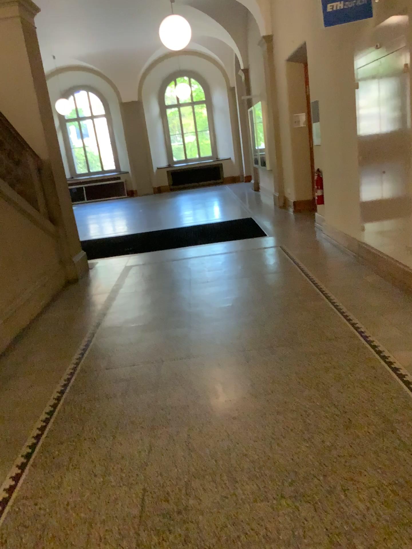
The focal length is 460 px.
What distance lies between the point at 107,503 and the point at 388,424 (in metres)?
1.38

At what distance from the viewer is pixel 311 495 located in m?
1.87

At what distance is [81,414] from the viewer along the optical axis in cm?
270

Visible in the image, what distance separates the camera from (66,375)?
3.22m

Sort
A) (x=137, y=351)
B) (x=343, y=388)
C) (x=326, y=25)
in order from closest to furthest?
(x=343, y=388)
(x=137, y=351)
(x=326, y=25)

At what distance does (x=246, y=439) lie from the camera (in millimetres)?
2285

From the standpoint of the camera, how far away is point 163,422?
2518 millimetres

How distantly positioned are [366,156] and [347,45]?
1034mm

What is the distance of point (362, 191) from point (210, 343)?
7.31ft

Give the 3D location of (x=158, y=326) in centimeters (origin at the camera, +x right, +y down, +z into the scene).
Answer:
(-39, 49, 389)

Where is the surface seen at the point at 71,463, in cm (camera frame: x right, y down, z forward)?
(-67, 97, 228)

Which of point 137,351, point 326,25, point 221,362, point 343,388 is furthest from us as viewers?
point 326,25

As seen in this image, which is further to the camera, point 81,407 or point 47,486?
point 81,407

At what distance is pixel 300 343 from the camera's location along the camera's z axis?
3.24 m

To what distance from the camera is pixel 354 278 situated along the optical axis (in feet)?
14.3

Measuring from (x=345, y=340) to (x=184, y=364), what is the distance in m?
1.13

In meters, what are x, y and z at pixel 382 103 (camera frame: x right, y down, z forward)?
(1.49, -1.39, 3.84)

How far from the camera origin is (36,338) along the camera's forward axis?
3959mm

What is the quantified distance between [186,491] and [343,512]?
654mm

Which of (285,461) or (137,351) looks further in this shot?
(137,351)

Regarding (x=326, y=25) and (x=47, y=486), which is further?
(x=326, y=25)

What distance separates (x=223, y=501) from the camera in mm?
1901

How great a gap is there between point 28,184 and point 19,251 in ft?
2.75
